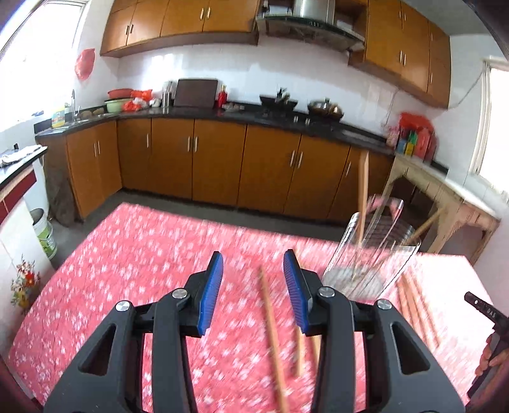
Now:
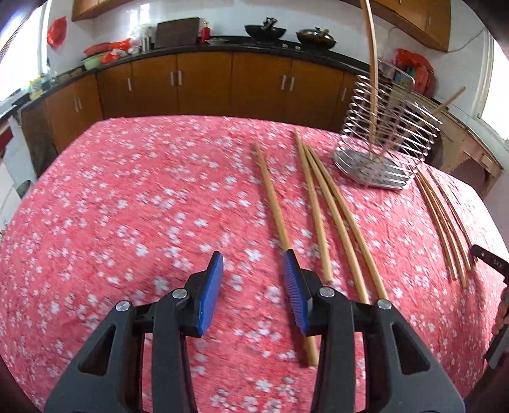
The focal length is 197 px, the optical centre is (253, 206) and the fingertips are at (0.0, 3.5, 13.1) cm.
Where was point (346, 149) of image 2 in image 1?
[334, 268]
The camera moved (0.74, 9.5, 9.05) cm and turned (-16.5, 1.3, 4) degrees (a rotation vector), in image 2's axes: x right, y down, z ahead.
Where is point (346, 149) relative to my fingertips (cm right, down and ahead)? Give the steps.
Same point in image 1: (334, 268)
Lens distortion: too large to triangulate
Depth ≈ 27.2 cm
Right of the camera ≈ 14.3 cm
Down from the camera ≈ -8.8 cm
Offset = (right, down, depth) - fingertips = (14.3, -8.8, 27.2) - (0.0, 3.5, 13.1) = (14.3, -12.3, 14.1) cm
Between the fingers? no
